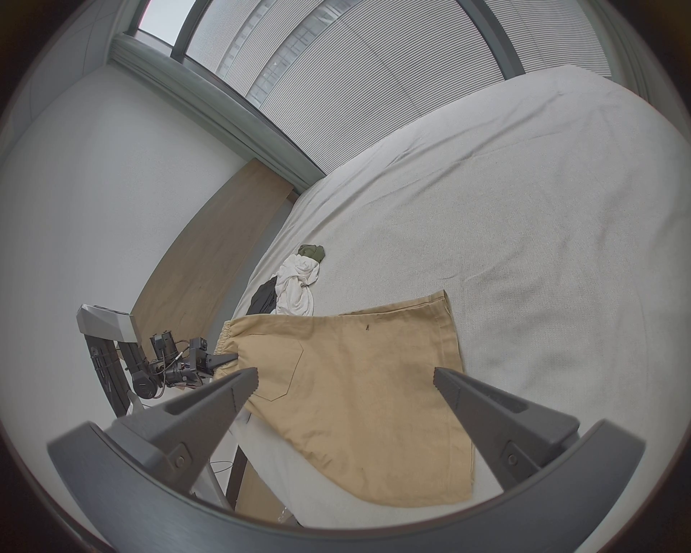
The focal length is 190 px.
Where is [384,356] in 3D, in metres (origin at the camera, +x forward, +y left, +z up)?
(0.251, -0.058, -0.111)

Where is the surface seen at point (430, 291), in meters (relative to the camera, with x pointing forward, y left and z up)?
(0.262, -0.127, -0.020)

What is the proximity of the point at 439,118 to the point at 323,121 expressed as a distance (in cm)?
73.9

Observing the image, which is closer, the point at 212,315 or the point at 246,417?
the point at 246,417

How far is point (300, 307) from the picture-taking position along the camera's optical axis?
0.460 m

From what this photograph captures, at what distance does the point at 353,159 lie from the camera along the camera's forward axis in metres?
0.984

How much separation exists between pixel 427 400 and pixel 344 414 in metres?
0.120

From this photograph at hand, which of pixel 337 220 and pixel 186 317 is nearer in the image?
pixel 337 220

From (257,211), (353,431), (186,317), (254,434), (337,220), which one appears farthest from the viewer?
(257,211)

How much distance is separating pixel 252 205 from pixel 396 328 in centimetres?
120.6

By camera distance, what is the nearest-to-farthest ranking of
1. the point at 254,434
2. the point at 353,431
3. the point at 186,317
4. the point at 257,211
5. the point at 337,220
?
the point at 353,431, the point at 254,434, the point at 337,220, the point at 186,317, the point at 257,211

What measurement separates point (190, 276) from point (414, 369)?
1062mm

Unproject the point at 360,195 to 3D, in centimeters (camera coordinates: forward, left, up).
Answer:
(60.5, -5.6, 28.1)

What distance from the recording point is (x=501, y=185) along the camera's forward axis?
24.8cm

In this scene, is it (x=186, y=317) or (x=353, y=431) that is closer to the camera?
(x=353, y=431)

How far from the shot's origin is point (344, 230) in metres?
0.549

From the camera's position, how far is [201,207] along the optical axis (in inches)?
35.93

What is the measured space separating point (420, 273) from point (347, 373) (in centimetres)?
19.6

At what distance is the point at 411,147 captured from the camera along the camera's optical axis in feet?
1.850

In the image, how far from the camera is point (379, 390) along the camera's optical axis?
22.4cm

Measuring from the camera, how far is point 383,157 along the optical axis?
68.2 cm

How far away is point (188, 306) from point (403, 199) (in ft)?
3.409

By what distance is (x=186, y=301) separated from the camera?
0.758 metres
